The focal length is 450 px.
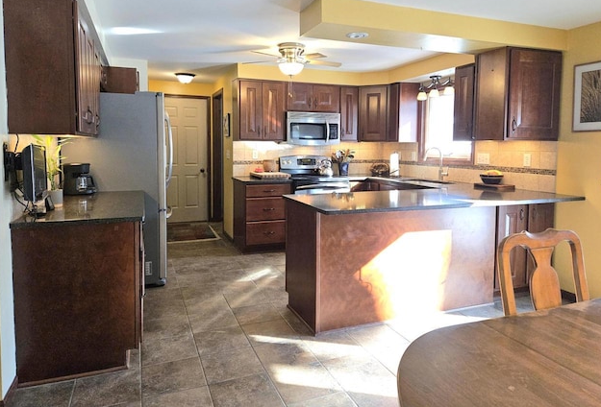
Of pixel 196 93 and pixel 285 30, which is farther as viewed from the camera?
pixel 196 93

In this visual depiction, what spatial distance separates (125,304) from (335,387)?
1.23 metres

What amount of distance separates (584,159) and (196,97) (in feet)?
18.2

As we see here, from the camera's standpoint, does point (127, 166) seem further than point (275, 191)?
No

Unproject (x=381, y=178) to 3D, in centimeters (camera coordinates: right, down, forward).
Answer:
(102, -32, 567)

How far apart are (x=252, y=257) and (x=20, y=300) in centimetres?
296

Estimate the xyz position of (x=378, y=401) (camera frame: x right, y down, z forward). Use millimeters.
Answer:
(378, 964, 2180)

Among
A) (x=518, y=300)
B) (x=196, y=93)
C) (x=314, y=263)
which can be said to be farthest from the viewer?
(x=196, y=93)

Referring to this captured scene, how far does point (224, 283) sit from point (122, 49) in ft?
8.94

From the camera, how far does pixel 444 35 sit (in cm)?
330

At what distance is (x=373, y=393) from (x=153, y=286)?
2460mm

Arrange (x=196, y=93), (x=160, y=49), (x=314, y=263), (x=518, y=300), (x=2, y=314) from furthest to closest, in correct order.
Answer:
(x=196, y=93) → (x=160, y=49) → (x=518, y=300) → (x=314, y=263) → (x=2, y=314)

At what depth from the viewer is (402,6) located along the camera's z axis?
3.13 m

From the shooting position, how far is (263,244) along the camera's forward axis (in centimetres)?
534

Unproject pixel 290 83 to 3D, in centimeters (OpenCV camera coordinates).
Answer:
(-12, -153, 569)

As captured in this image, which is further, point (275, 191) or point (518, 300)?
point (275, 191)

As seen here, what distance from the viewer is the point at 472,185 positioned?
4502 mm

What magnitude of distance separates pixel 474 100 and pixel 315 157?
2.50 m

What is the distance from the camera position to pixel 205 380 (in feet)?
7.87

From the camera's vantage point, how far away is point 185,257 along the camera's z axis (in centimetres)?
511

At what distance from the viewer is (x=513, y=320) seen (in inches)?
54.2

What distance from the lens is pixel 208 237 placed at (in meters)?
6.26

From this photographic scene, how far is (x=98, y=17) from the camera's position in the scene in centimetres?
355
